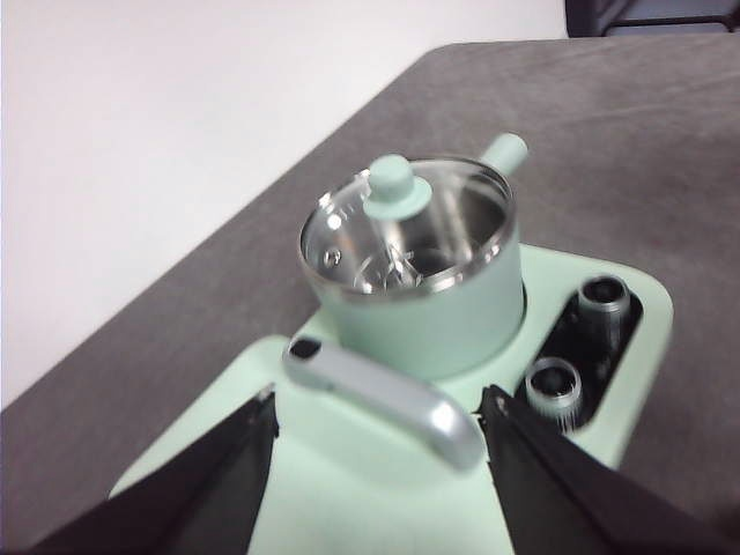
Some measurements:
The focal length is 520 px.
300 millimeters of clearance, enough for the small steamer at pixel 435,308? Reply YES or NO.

YES

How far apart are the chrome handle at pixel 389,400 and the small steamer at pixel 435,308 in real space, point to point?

It comes to 68 millimeters.

